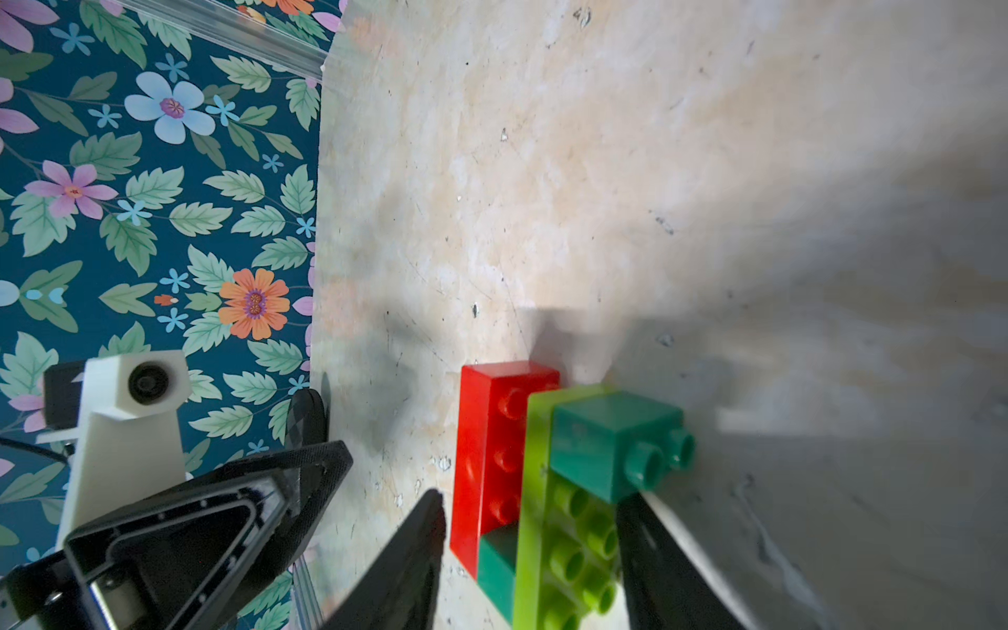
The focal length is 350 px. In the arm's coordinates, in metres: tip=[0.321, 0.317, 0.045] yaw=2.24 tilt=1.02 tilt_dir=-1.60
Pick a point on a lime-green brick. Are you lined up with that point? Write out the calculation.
Lime-green brick: pixel (568, 546)
Going straight down, the gripper lands at: (529, 505)
Error right in the picture: about 0.008 m
Error up in the picture: about -0.010 m
Picture right, in the arm's axes = (cos(yaw), sin(yaw)) = (cos(2.24), sin(2.24)) = (-0.620, 0.784)
Picture up, in the arm's axes = (-sin(yaw), cos(yaw)) = (-0.784, -0.620)
Move = error right * picture right + error up * picture up = 0.008 * (-0.620, 0.784) + (-0.010) * (-0.784, -0.620) = (0.003, 0.012) m
New position = tip + move = (0.321, 0.317) + (0.003, 0.012) = (0.324, 0.329) m
Distance to move = sqrt(0.003^2 + 0.012^2) = 0.012 m
Lined up (within 0.02 m)? 0.012 < 0.02, so yes
